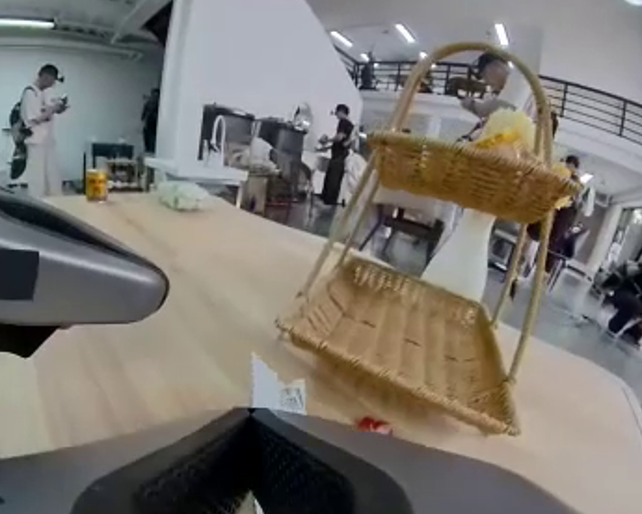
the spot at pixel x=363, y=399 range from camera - 253 mm
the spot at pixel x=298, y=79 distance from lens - 3449 mm
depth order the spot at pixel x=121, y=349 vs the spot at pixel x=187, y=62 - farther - the spot at pixel x=187, y=62
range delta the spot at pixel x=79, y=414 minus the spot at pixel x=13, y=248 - 82 mm
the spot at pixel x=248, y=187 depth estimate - 2622 mm
